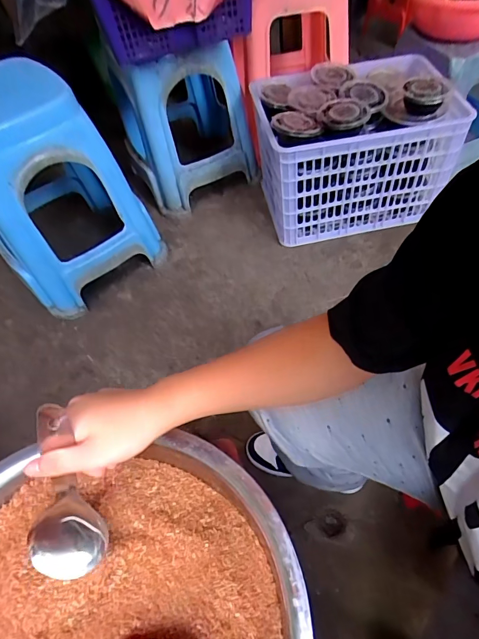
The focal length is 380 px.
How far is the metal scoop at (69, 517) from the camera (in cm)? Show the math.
Edge pixels: (60, 406), (60, 581)
Real size ≈ 15.8 cm
Apparent size = 581 − 406 = 175 px
Distance = focal length × real size / apparent size = 380 × 15.8 / 175 = 34.3 cm
